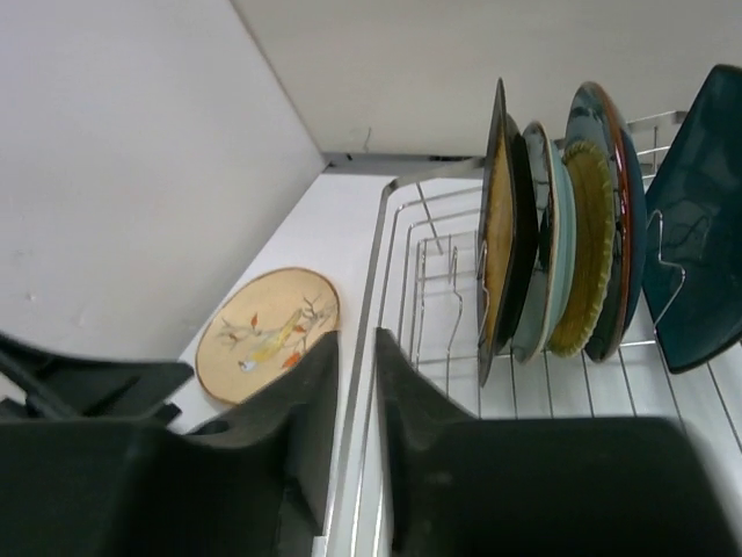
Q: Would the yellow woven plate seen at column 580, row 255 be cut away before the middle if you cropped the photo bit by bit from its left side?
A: No.
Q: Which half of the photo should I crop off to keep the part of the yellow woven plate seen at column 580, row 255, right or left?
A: Left.
